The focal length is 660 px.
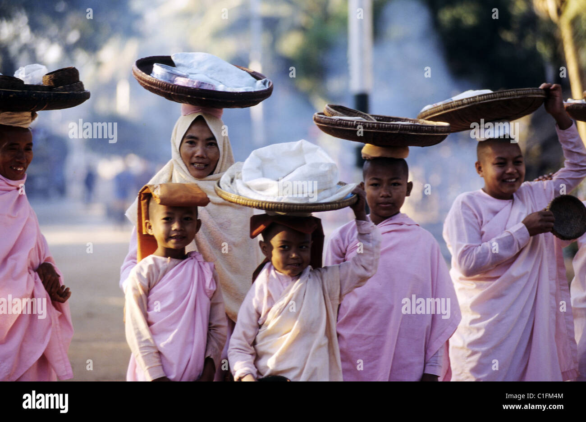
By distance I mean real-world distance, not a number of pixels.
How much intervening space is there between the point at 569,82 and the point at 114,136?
42.1 feet

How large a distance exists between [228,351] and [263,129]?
1325 inches

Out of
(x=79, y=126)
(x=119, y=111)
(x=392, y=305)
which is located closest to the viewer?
(x=392, y=305)

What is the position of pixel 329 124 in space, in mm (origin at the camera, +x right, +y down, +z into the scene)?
(237, -562, 4293)

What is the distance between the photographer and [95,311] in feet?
36.0

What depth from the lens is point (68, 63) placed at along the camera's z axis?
21109 millimetres

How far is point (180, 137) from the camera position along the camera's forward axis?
14.9 ft

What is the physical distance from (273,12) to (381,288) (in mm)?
33757

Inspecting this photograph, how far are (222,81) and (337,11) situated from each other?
28.6m

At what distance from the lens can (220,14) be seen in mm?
38094

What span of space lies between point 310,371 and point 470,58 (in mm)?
15653

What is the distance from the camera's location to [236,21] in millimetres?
38000

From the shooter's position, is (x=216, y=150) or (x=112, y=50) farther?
(x=112, y=50)

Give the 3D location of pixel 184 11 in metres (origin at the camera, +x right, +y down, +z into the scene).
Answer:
(-6.95, -12.77, 42.59)

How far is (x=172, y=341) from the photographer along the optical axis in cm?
387

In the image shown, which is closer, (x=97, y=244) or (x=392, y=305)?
(x=392, y=305)

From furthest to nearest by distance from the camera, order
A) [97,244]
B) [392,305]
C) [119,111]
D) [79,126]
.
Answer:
[119,111] → [97,244] → [79,126] → [392,305]

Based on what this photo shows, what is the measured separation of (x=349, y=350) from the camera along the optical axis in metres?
4.50

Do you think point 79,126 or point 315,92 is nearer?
point 79,126

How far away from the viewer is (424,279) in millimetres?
4508

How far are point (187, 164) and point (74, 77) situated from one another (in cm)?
100

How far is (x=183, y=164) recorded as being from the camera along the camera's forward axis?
4.53m

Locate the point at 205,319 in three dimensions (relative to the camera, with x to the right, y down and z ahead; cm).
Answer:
(-52, 65, 400)
